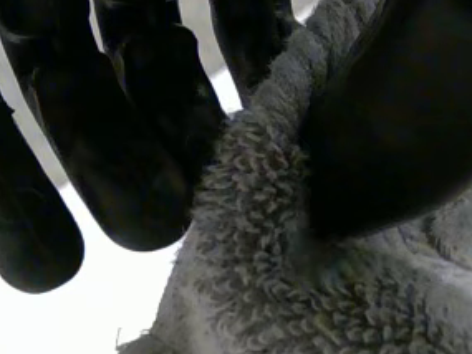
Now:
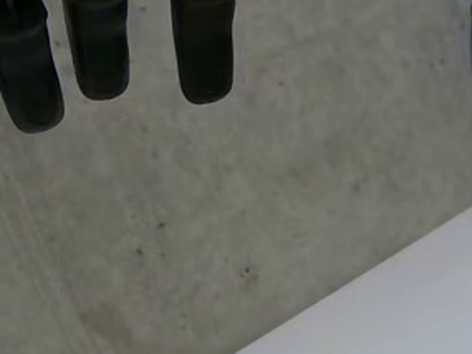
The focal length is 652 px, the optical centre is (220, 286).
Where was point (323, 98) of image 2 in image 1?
out of view
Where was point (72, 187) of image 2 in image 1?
out of view
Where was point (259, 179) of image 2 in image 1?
out of view
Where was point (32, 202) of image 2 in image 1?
out of view
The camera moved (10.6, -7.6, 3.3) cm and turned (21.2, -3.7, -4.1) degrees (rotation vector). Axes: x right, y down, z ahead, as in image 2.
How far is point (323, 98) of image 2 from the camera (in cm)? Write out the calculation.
In image 1: out of view, so can't triangulate
Estimated depth ≈ 82.1 cm
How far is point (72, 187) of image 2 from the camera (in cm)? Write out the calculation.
In image 1: out of view, so can't triangulate
Estimated depth ≈ 66.1 cm
